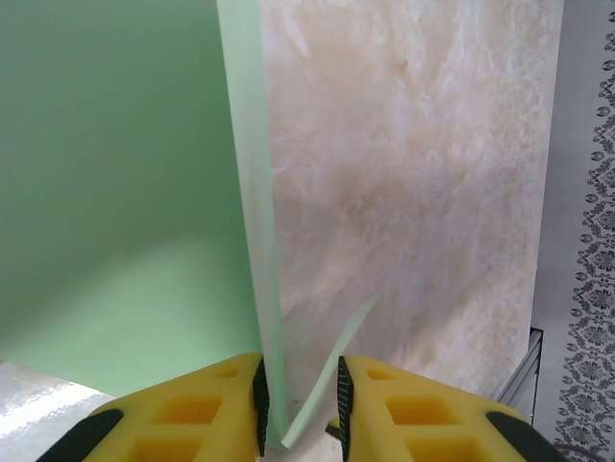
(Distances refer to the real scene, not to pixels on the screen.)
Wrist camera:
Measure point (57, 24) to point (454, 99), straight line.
0.249 m
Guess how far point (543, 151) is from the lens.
0.477 m
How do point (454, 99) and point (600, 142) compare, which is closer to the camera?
point (454, 99)
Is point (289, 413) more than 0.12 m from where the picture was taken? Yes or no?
yes
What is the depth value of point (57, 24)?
0.098 m
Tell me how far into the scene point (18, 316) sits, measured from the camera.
0.100 m
